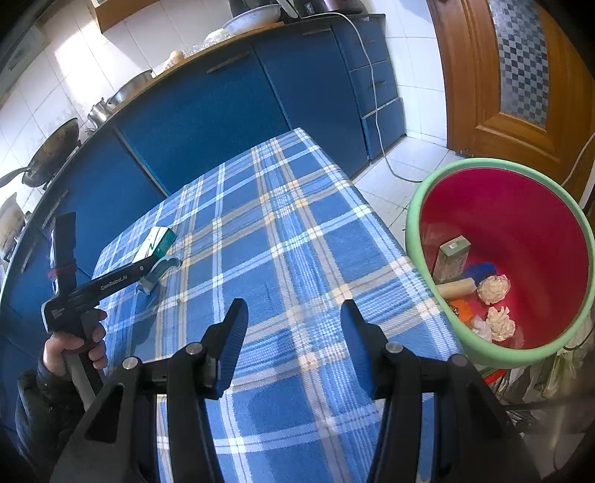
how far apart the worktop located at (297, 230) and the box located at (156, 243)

20.1 cm.

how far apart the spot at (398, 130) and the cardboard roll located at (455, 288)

114.0 cm.

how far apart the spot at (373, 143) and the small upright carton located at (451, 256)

92.2 cm.

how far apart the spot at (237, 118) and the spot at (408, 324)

69.5 cm.

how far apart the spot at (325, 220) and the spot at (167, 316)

19.4 cm.

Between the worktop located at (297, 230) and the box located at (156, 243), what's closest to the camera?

The worktop.

